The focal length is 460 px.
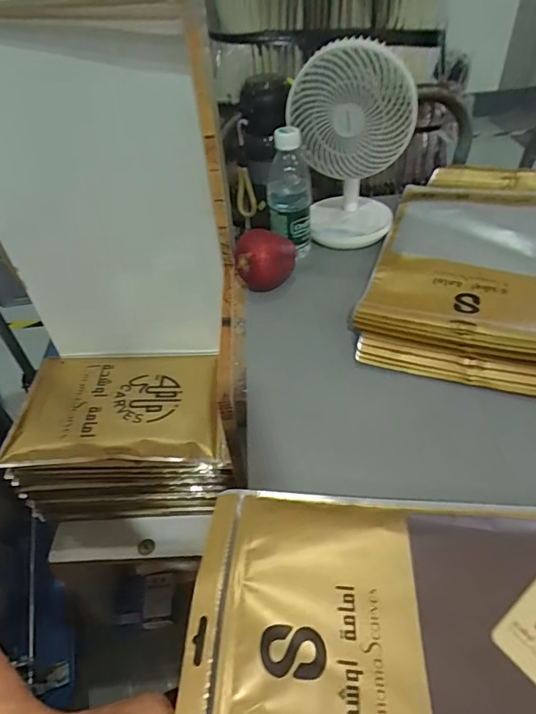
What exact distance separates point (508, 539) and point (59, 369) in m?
0.74

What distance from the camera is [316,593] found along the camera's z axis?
324 millimetres

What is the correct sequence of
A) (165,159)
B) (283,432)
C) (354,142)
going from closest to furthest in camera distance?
(283,432) < (354,142) < (165,159)

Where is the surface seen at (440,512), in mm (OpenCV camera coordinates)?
(141, 127, 371)

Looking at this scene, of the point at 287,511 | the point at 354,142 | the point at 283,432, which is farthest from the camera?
the point at 354,142

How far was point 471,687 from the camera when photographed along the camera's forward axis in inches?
11.37

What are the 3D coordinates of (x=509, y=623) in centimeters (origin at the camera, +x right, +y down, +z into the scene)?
(16.5, 18.2, 31.0)

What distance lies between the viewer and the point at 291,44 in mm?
754

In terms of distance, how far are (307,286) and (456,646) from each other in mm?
440

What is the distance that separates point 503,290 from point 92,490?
668 mm

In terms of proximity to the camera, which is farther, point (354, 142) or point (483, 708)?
point (354, 142)

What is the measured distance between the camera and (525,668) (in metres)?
0.29

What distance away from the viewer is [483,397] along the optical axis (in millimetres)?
477

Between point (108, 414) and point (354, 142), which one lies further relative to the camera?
point (108, 414)

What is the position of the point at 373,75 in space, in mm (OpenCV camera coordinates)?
(127, -339, 549)

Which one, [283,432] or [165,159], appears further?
[165,159]

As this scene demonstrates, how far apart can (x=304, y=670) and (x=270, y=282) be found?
1.493ft

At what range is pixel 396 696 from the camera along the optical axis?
0.917 ft

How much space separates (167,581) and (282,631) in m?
0.78

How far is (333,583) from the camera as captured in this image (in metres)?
0.33

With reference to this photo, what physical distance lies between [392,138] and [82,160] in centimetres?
49.4

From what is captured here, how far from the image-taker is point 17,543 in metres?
0.83

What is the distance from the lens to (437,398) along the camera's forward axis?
48.7 cm
